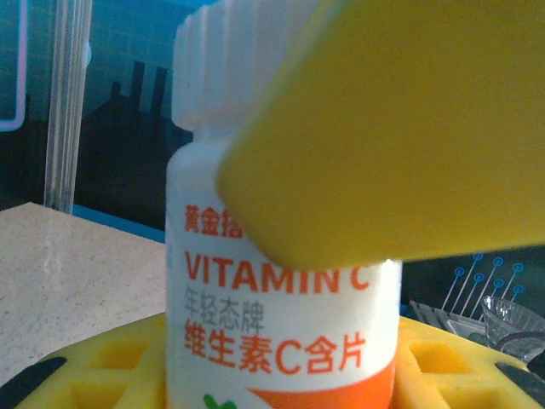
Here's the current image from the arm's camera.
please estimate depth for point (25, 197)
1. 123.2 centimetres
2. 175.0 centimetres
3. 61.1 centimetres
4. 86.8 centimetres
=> 3. 61.1 centimetres
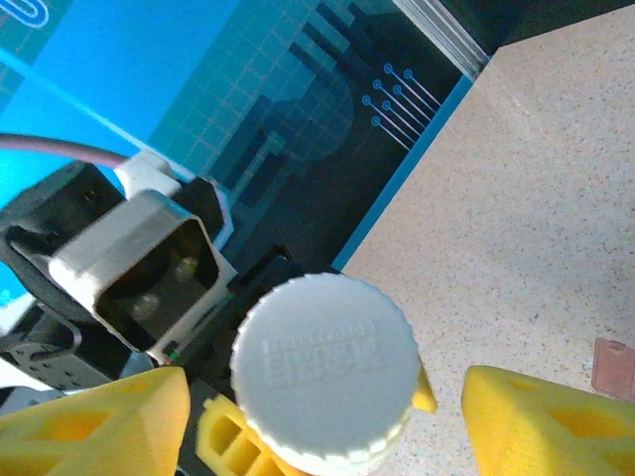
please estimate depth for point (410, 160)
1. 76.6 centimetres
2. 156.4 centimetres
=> 1. 76.6 centimetres
